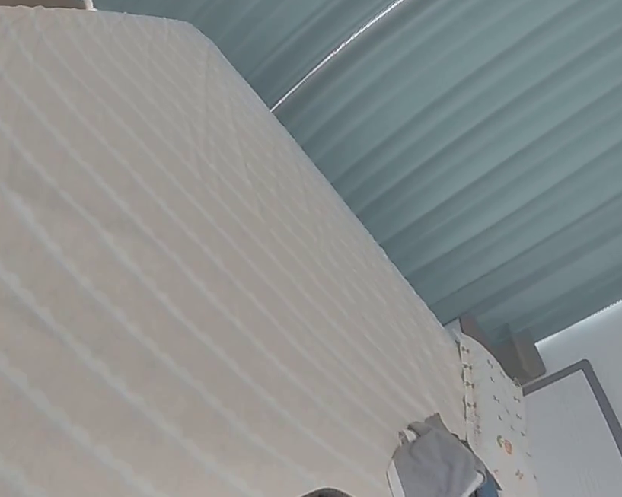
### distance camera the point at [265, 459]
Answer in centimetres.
Approximately 50.5 centimetres.

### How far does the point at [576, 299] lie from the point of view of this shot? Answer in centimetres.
Approximately 170.0 centimetres.

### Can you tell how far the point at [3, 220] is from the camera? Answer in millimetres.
Approximately 420 millimetres.

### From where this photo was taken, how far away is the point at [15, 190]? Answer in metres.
Approximately 0.455 metres.

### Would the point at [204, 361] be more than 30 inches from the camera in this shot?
No.

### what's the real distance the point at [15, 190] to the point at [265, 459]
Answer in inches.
Approximately 19.4 inches.

